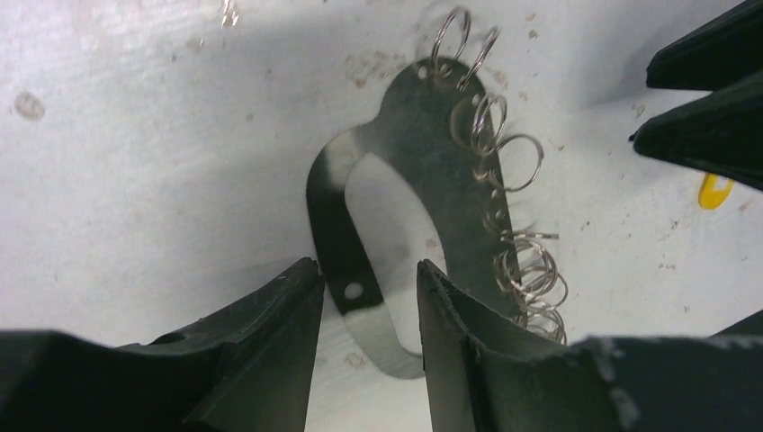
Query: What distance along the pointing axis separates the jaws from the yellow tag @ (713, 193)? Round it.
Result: About 7cm.
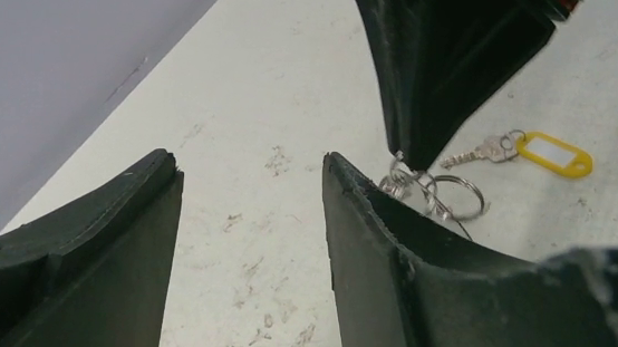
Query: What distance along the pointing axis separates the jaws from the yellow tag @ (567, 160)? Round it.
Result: About 9cm.
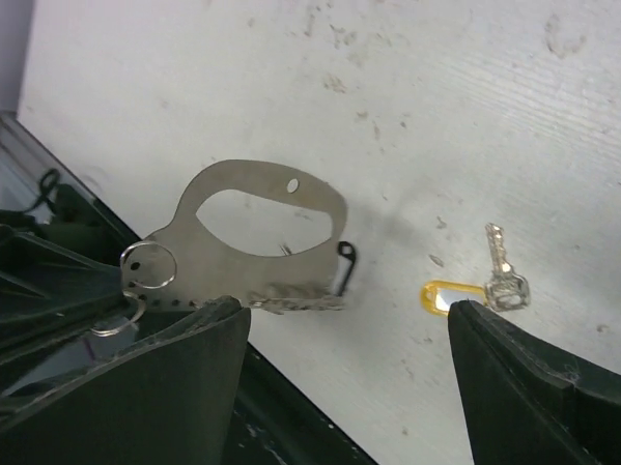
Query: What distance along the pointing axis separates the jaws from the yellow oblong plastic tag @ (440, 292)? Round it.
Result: About 9cm.
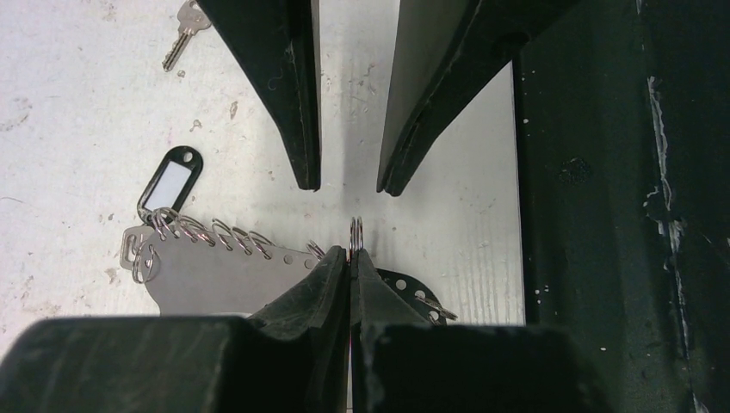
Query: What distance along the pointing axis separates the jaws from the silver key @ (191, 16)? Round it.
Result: About 16cm.
